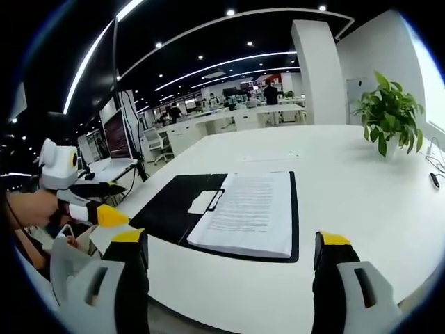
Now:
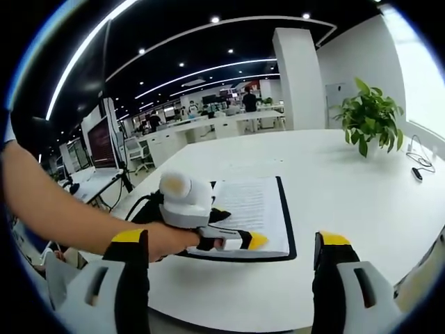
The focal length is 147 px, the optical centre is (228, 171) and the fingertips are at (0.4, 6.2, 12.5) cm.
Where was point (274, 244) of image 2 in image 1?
[276, 244]
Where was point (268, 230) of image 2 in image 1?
[272, 228]
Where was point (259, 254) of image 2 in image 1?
[259, 253]
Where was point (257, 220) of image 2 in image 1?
[263, 217]
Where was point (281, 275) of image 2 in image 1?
[281, 275]
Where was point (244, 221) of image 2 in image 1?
[250, 216]
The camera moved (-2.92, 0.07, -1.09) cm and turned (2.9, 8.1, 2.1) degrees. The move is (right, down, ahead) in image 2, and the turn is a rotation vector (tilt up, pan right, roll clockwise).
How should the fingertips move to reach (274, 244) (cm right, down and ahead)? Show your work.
In image 1: (276, 244)
Lens distortion: large, but it has little effect on this depth
Corrected for the turn = (276, 244) rotated by (-2.9, -8.1, -2.1) degrees = (258, 249)
Disparity in x = 258 - 274 = -16 px
Pixels from centre = 258 - 228 = 30 px
Depth = (focal length * move right - pixels from centre * move ahead) / disparity = (147 * (-2.92) - 30 * (-1.09)) / (-16) = (-429.24 - (-32.7)) / (-16) = -396.54 / (-16) = 24.8 cm
Right of the camera: about 8.9 cm
Down from the camera: about 14.1 cm
From the fingertips = (right, down, depth) - fingertips = (8.9, 14.1, 24.8) - (0.4, 6.2, 12.5) = (8.5, 7.9, 12.3) cm
Between the fingers? no
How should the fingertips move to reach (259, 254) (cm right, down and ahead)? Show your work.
In image 1: (259, 253)
Lens distortion: large, but it has little effect on this depth
Corrected for the turn = (259, 253) rotated by (-2.9, -8.1, -2.1) degrees = (242, 260)
Disparity in x = 242 - 259 = -17 px
Pixels from centre = 242 - 228 = 14 px
Depth = (focal length * move right - pixels from centre * move ahead) / disparity = (147 * (-2.92) - 14 * (-1.09)) / (-17) = (-429.24 - (-15.26)) / (-17) = -413.98 / (-17) = 24.4 cm
Right of the camera: about 5.8 cm
Down from the camera: about 15.9 cm
From the fingertips = (right, down, depth) - fingertips = (5.8, 15.9, 24.4) - (0.4, 6.2, 12.5) = (5.4, 9.7, 11.9) cm
Between the fingers? no
